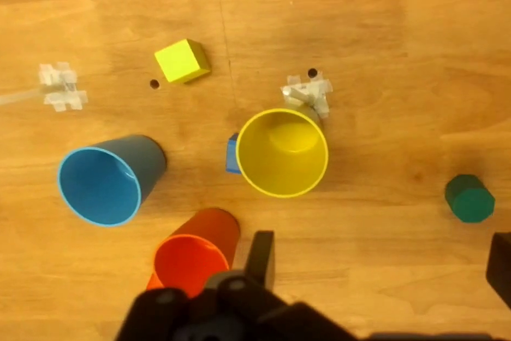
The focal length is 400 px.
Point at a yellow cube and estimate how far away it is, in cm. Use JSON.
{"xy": [183, 63], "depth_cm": 36.4}
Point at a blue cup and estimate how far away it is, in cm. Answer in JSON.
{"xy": [110, 171], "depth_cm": 42.8}
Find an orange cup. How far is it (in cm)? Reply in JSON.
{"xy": [195, 253], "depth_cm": 45.1}
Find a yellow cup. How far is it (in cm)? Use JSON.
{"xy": [280, 145], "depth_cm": 41.0}
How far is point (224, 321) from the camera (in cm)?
11.2
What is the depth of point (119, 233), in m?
0.482
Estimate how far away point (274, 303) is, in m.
0.106
